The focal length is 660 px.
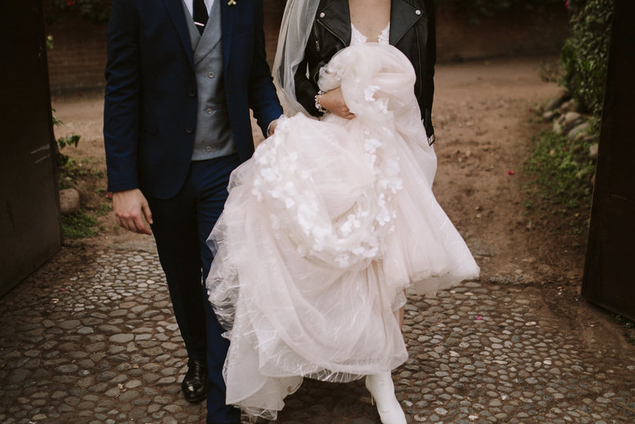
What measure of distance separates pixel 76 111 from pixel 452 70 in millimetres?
7488

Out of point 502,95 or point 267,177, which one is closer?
point 267,177

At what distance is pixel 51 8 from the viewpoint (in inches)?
457

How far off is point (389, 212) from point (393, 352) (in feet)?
2.04

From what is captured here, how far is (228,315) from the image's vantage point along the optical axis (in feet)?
9.13

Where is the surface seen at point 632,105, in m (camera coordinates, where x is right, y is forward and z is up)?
(1.87, 3.96, 0.63)

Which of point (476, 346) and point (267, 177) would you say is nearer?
point (267, 177)

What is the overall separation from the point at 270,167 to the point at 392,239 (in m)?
0.60

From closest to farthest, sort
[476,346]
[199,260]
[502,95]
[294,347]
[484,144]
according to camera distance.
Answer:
[294,347]
[199,260]
[476,346]
[484,144]
[502,95]

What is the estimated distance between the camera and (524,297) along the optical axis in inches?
179

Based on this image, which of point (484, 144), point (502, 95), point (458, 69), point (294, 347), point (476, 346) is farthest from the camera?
point (458, 69)

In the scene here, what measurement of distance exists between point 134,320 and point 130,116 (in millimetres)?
1765

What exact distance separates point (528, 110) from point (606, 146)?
5.32 m

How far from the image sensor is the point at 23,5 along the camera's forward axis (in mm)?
4711

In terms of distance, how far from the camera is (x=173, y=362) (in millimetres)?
3707

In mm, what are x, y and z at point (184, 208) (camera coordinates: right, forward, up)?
(-606, 3010, 16)

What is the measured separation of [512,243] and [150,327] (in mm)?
3007

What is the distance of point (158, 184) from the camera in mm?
2934

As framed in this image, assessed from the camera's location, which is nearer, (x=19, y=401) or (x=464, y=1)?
(x=19, y=401)

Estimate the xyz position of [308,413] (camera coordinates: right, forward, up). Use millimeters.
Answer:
(-44, 3271, -997)

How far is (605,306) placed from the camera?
14.0 feet

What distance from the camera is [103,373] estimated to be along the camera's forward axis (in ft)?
11.8

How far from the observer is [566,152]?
712cm
